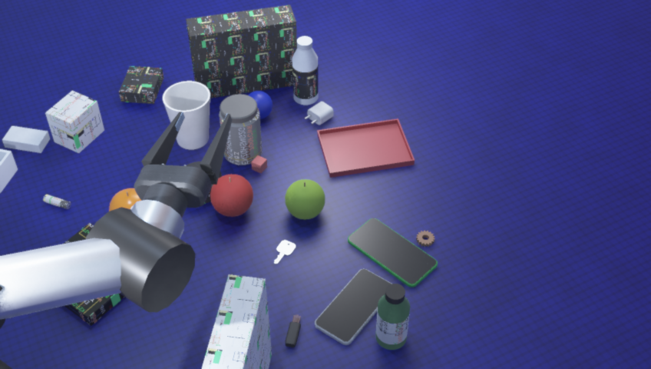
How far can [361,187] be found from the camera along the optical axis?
1.622m

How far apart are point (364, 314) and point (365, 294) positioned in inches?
1.53

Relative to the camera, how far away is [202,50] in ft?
5.609

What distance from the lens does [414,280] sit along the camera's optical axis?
146.0 cm

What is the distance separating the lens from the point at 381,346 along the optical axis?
4.519ft

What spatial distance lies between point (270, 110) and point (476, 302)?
58.1 centimetres

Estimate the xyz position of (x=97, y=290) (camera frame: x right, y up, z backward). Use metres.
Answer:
(-0.283, -0.132, -1.075)

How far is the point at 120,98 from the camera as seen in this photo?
1.787 meters

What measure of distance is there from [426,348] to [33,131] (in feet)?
2.898

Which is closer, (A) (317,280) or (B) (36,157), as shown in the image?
(A) (317,280)

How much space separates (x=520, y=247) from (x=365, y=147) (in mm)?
368

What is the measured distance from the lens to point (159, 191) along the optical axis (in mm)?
1167

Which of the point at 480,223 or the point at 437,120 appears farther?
the point at 437,120

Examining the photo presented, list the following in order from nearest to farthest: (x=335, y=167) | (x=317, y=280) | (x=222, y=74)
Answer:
(x=317, y=280), (x=335, y=167), (x=222, y=74)

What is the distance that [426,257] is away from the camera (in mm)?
1495

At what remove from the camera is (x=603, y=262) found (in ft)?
4.909

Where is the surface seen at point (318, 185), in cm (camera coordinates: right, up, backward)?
(-1.3, -0.2, -154.5)
